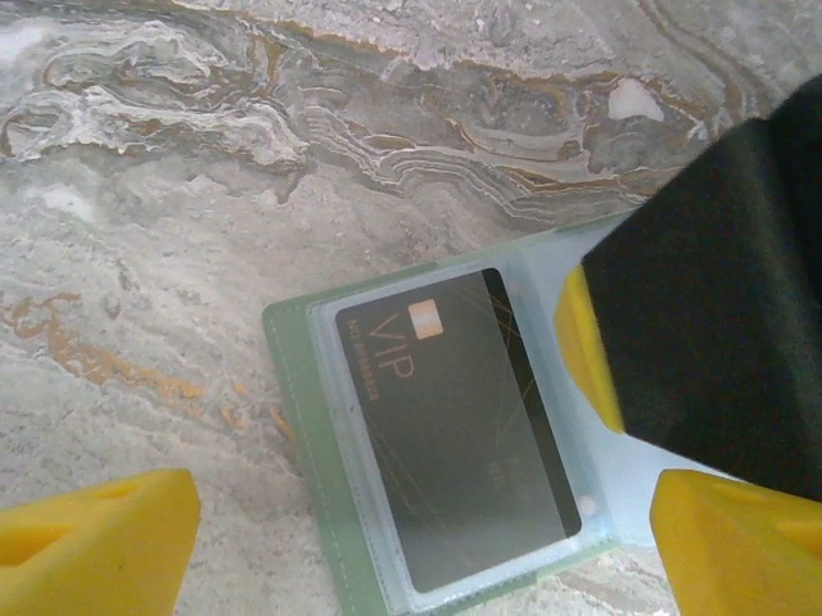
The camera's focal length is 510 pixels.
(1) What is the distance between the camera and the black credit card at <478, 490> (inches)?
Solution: 6 inches
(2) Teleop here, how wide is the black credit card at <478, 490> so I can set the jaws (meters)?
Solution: 0.05 meters
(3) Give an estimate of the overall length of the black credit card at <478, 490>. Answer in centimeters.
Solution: 9 centimeters
